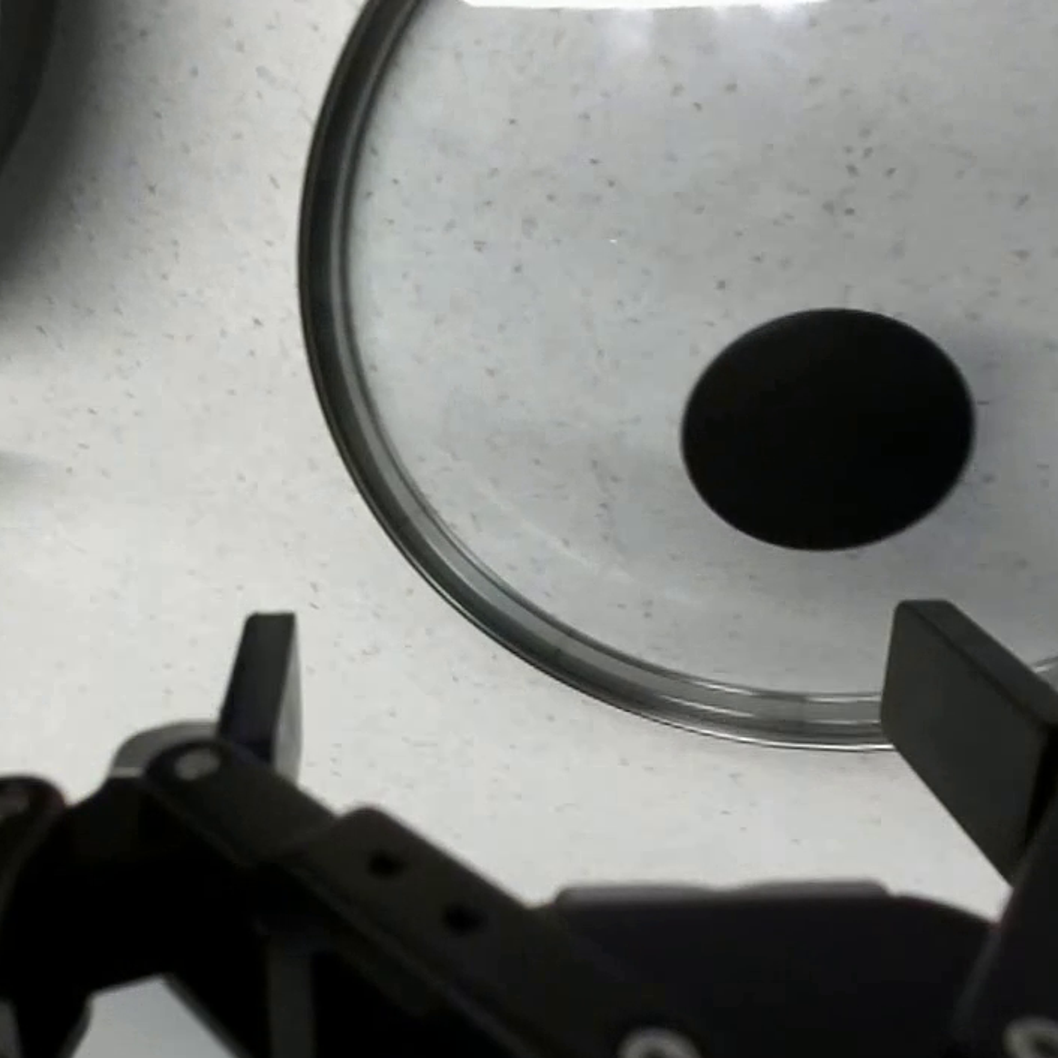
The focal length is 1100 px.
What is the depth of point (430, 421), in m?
0.340
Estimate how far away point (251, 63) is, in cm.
29.9
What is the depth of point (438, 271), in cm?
31.3
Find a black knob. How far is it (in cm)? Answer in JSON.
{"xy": [827, 429], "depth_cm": 23.7}
